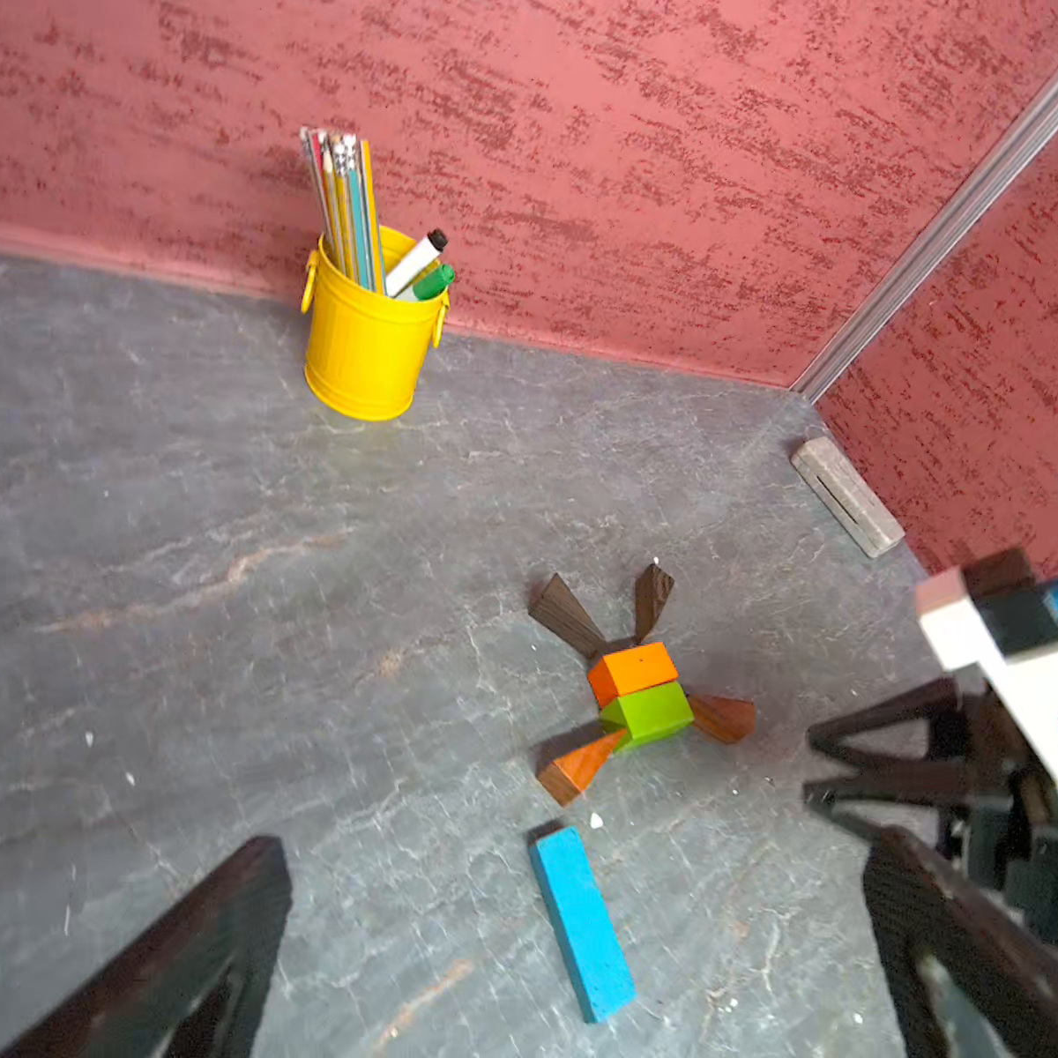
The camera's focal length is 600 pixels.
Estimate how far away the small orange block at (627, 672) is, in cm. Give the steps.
Actual size ~ 6.6 cm
Edges: (591, 686), (669, 656)
Size in the image = sqrt((669 - 591)**2 + (686 - 656)**2) = 84 px
Depth = focal length * actual size / size in the image = 600 * 6.6 / 84 = 47.1 cm
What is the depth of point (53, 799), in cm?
28.4
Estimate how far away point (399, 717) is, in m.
0.378
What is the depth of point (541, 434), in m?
0.604
